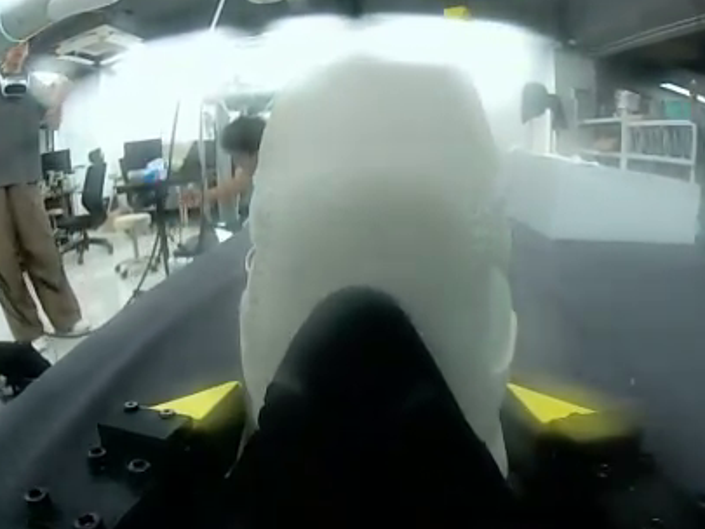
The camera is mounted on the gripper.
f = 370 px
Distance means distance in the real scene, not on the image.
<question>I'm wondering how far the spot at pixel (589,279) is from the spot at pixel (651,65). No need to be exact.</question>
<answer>Approximately 222 inches.</answer>
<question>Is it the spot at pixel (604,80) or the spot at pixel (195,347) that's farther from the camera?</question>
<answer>The spot at pixel (604,80).</answer>
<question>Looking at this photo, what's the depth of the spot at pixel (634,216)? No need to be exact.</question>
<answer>Approximately 15 inches.</answer>
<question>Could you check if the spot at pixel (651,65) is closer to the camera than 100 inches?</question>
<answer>No.</answer>
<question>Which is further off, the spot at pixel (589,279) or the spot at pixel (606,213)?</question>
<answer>The spot at pixel (606,213).</answer>
